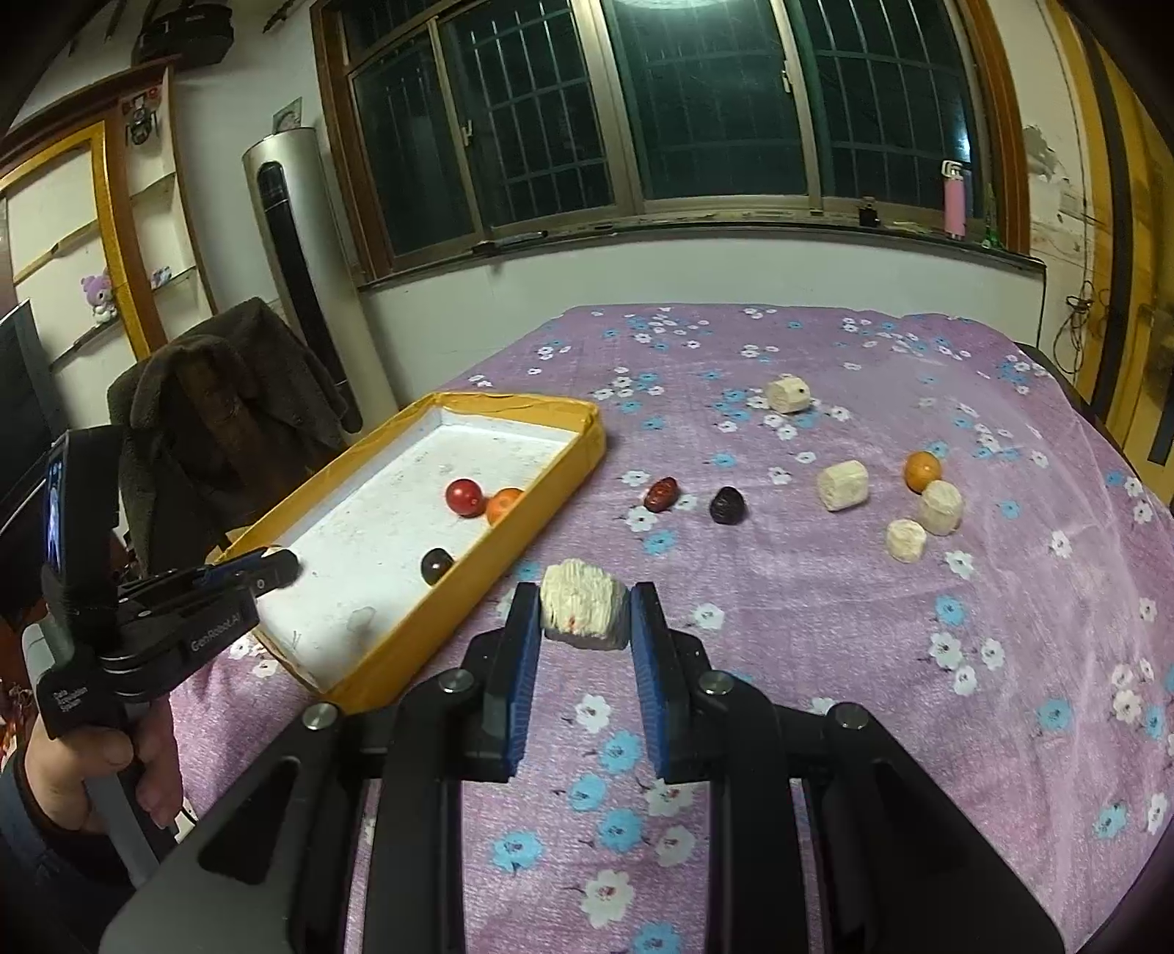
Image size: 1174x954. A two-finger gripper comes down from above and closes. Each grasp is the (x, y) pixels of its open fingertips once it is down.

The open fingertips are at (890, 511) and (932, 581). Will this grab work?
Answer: Yes

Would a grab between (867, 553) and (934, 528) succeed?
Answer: No

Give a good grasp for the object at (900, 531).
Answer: [[870, 530], [936, 558]]

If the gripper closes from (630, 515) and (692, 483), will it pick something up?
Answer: Yes

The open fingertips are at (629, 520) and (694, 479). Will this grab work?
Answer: Yes

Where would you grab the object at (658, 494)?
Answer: [[636, 518], [687, 480]]

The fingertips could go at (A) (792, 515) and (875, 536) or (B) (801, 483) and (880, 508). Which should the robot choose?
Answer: B

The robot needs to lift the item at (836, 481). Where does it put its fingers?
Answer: [[802, 485], [879, 503]]

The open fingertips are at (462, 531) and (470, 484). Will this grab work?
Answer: Yes

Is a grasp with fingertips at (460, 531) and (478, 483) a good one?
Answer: Yes

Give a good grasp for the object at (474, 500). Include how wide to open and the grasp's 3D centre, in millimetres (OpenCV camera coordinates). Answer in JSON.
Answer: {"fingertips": [[433, 509], [503, 504]], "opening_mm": 62, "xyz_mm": [-89, 18, 346]}

